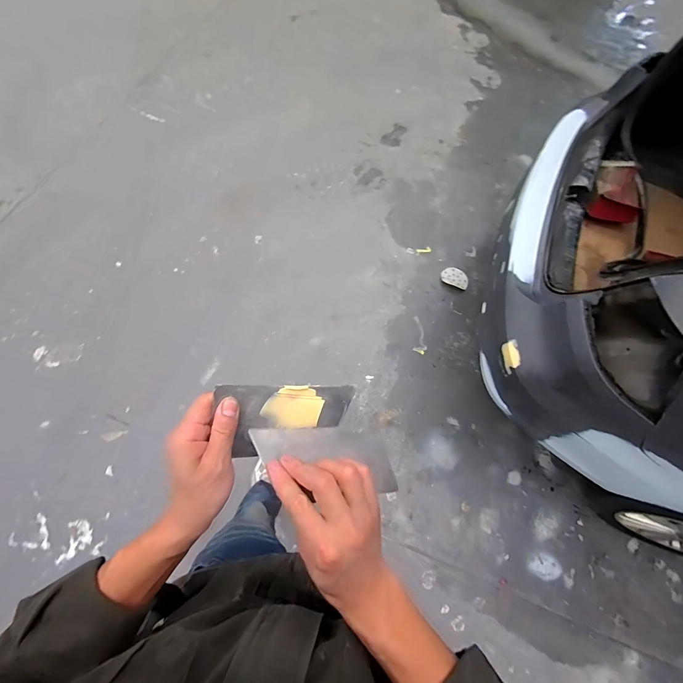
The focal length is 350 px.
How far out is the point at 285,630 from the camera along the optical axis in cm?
29.0

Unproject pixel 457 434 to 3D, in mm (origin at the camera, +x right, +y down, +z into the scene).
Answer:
(507, 405, 1508)

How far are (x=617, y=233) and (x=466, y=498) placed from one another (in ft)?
3.831

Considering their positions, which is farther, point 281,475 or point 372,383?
point 372,383

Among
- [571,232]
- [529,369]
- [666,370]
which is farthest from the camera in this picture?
[571,232]

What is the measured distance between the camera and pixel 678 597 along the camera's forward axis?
1.315m

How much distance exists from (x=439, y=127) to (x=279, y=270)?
142.8cm

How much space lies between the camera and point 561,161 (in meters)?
1.238

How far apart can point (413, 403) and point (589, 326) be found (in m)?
0.812

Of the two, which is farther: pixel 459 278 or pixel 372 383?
pixel 459 278

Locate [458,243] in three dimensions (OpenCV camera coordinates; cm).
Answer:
(63.1, -52.5, 185.7)

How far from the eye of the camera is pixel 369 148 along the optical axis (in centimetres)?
207.5

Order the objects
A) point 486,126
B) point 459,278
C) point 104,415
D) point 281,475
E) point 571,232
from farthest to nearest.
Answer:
point 486,126 → point 459,278 → point 104,415 → point 571,232 → point 281,475

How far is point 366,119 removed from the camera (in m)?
2.171

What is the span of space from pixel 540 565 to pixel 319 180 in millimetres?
2092

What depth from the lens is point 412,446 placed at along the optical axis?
147.5cm

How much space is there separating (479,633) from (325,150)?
7.838 feet

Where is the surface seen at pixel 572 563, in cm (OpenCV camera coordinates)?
(89.7, 86.1, 134.2)

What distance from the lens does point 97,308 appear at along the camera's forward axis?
1.608 meters

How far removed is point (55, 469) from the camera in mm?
1331

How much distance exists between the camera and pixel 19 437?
135.3cm

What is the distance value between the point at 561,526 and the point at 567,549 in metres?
0.080

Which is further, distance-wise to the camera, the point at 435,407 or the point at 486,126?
the point at 486,126
